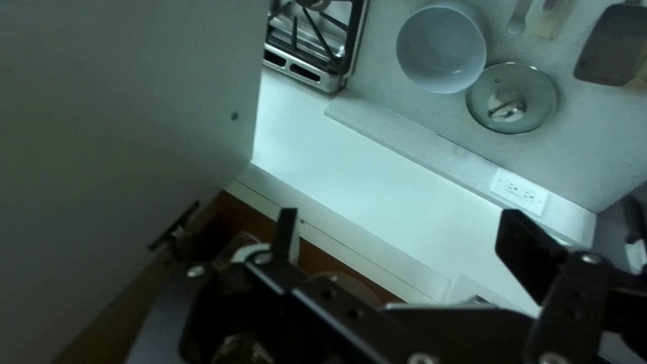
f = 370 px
Find the distance between the surface at (x=500, y=114) and the surface at (x=184, y=132). 67.6 centimetres
How distant is the surface at (x=398, y=258) from the surface at (x=425, y=142)? 54.1 centimetres
What's the distance to the surface at (x=398, y=258) from the camera position? 42.0 centimetres
